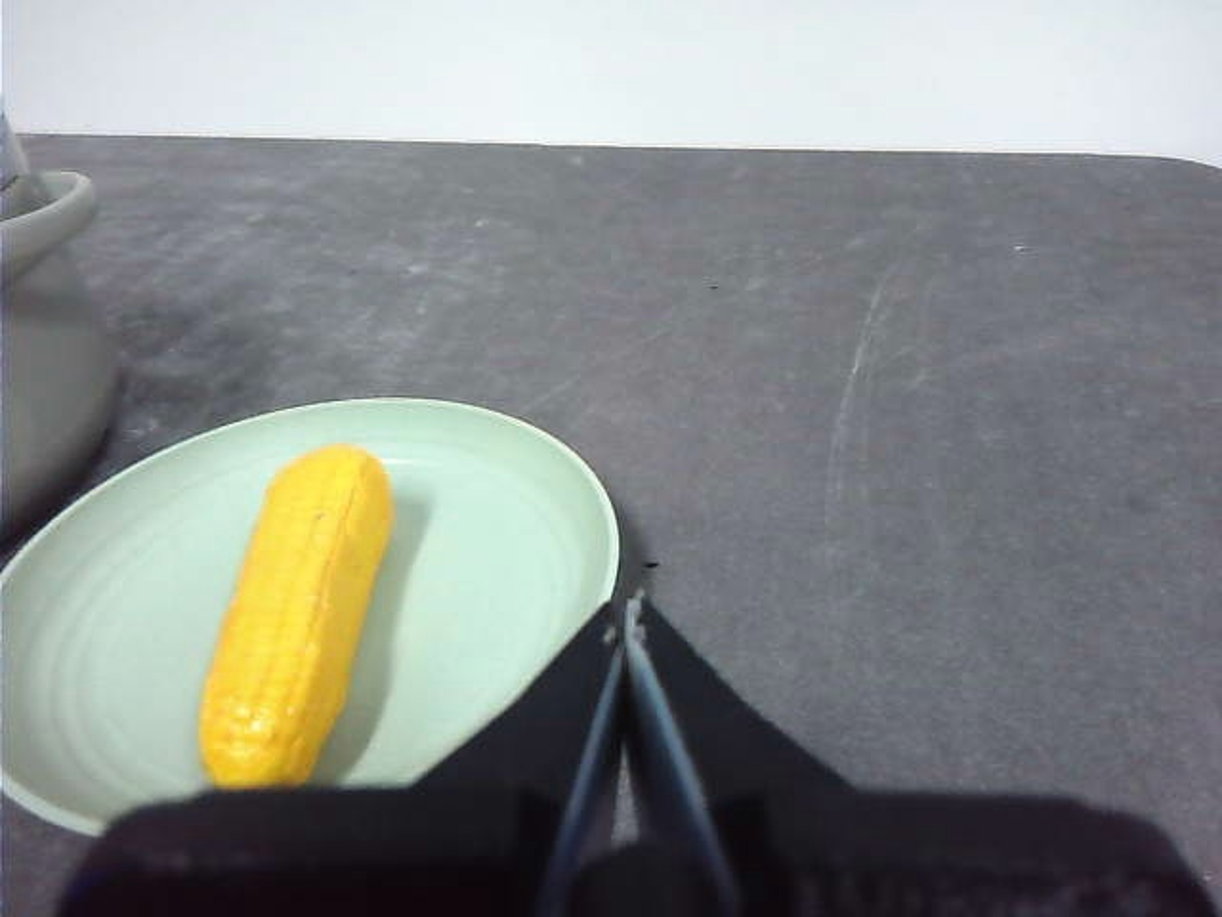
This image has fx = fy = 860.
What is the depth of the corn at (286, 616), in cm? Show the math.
Physical size ≈ 3.7 cm
Edge pixels: (232, 600), (358, 637)
Size in the image = √((358 - 232)² + (637 - 600)²) = 131 px
Distance from the camera = focal length · physical size / size in the image = 860 · 3.7 / 131 = 24.3 cm
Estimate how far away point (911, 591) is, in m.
0.302
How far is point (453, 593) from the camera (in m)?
0.300
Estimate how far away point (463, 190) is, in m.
0.668
